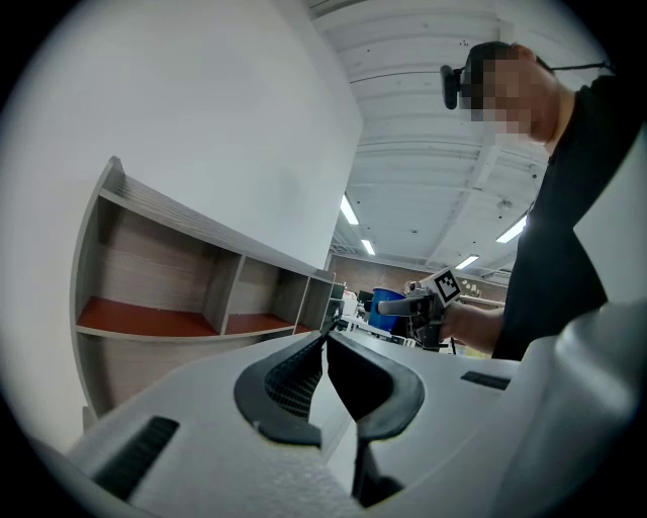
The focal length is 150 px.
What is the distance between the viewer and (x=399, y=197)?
7.445 ft

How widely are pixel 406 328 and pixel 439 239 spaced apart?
369.2 centimetres

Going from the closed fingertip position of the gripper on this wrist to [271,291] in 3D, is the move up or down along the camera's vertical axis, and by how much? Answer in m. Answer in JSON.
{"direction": "down", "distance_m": 0.092}

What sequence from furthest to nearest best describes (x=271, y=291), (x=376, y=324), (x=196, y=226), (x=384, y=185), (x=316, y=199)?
(x=384, y=185)
(x=316, y=199)
(x=271, y=291)
(x=196, y=226)
(x=376, y=324)

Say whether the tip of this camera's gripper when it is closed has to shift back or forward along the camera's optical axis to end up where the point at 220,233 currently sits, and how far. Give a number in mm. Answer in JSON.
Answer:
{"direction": "forward", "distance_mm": 266}

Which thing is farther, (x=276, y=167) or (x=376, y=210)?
(x=376, y=210)

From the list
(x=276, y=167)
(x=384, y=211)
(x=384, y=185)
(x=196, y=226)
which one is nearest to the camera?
(x=196, y=226)

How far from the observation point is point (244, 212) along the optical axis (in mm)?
443

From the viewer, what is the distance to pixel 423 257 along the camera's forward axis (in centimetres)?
402.6

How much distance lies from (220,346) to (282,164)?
0.701 m

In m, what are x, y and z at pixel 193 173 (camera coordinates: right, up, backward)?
(-0.328, 0.211, -0.286)

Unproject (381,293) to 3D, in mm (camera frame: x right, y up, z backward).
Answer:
(118, -75, -296)

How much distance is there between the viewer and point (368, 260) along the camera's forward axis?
15.886ft

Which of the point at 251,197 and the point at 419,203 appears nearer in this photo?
the point at 251,197

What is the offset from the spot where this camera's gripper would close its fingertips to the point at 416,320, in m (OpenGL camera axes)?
(0.190, -0.082, -0.175)

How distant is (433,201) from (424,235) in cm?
126.3

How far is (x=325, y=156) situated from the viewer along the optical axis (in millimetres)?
773

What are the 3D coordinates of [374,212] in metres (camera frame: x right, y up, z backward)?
(1.034, 0.903, -2.963)

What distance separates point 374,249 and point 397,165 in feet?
10.284

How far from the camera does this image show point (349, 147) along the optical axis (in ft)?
3.391

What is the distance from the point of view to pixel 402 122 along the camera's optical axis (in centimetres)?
112.6

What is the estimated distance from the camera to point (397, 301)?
25.8cm

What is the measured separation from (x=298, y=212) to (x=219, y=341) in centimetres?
59.6

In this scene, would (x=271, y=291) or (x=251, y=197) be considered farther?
(x=271, y=291)

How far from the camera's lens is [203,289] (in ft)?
1.203

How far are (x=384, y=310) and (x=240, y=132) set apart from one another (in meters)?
0.616

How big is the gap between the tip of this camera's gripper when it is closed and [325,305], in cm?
72.0
